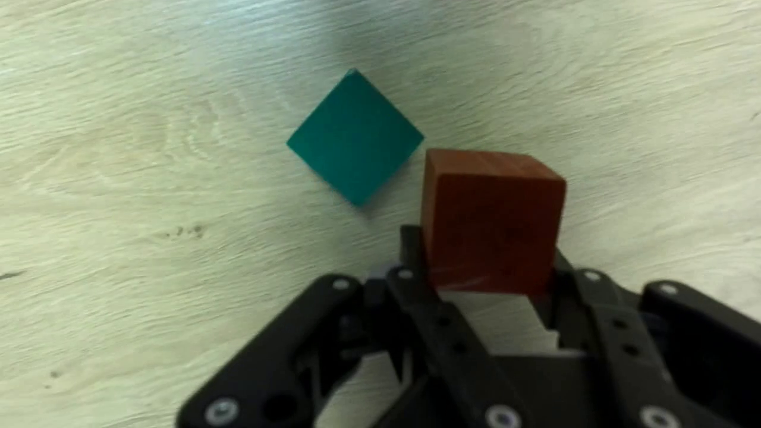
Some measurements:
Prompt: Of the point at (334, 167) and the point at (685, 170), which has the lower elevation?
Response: It's the point at (685, 170).

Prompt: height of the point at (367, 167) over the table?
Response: It's 5 cm up.

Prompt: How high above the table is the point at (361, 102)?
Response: It's 5 cm up.

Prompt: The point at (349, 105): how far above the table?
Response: It's 5 cm up.

